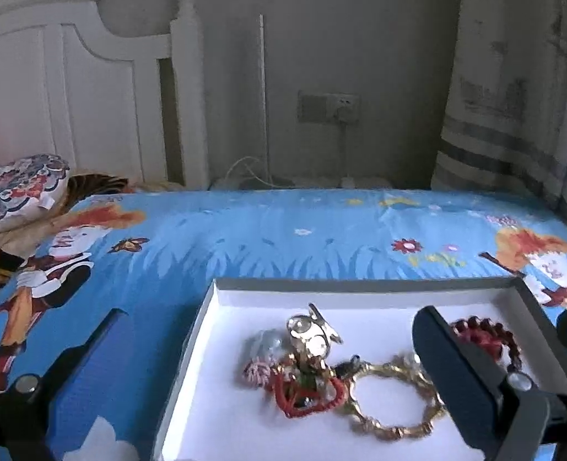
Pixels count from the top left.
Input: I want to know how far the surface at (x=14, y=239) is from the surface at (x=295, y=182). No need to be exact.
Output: about 29in
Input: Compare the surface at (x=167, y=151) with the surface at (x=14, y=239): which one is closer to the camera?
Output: the surface at (x=14, y=239)
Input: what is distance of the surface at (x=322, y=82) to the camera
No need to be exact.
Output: about 34in
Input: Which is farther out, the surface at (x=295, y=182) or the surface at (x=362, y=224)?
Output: the surface at (x=295, y=182)
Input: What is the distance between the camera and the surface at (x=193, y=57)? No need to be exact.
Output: about 31in
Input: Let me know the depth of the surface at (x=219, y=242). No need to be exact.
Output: about 16in
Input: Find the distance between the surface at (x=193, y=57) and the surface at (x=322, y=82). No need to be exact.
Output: about 14in
